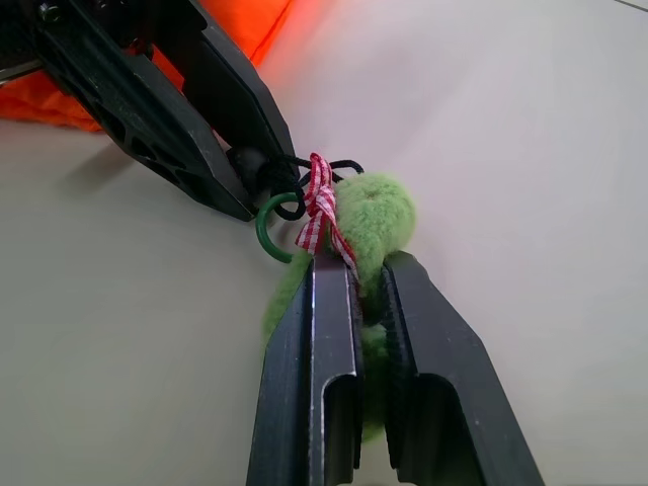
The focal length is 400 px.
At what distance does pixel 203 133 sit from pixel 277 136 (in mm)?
28

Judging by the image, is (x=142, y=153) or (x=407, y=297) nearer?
(x=407, y=297)

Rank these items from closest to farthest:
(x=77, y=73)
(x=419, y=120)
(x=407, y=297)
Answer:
(x=407, y=297)
(x=77, y=73)
(x=419, y=120)

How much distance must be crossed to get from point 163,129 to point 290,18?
127 mm

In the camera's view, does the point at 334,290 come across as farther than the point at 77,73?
No

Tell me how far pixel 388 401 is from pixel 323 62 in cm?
15.2

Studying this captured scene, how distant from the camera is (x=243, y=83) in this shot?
12.5 cm

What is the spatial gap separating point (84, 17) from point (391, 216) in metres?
0.09

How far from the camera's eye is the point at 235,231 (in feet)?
0.40

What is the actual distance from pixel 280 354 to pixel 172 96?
0.256 ft

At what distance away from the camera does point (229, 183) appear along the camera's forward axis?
4.54 inches

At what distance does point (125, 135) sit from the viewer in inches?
4.43

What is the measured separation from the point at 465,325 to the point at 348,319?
1.9cm

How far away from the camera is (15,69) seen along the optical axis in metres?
0.11

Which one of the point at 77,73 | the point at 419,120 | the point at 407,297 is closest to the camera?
the point at 407,297

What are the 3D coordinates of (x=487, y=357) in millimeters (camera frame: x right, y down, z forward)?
(26, 18, 63)

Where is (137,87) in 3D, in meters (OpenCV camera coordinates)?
(-0.047, -0.040, 0.103)

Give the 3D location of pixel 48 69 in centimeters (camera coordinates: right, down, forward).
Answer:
(-7.7, -4.9, 11.3)

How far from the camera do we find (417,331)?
0.07 meters

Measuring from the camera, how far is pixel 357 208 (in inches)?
3.62

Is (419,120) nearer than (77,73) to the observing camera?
No

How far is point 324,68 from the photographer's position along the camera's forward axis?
0.17m

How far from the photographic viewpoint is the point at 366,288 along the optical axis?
0.08m
